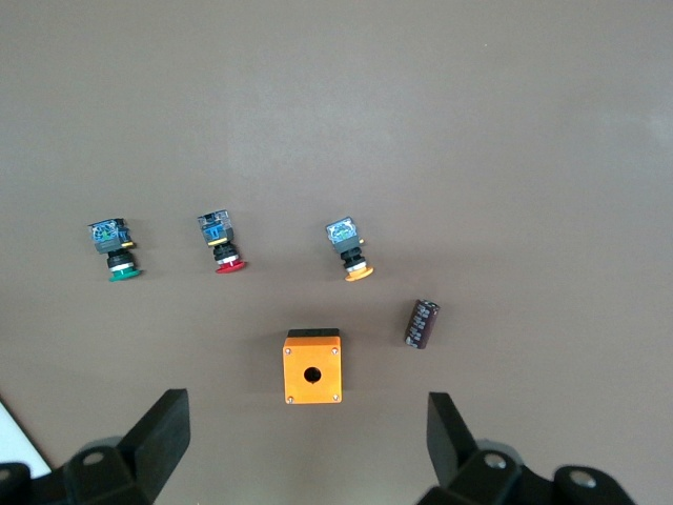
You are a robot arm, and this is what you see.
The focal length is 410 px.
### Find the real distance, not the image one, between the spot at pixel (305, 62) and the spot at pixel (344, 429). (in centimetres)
50.9 centimetres.

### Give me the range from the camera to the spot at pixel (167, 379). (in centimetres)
58.1 centimetres.

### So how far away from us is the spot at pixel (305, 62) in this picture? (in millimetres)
509 millimetres.

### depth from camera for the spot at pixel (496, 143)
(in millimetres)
529 millimetres.

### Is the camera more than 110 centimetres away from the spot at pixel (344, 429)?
Nope.

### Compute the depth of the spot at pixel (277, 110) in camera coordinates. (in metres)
0.519 metres.

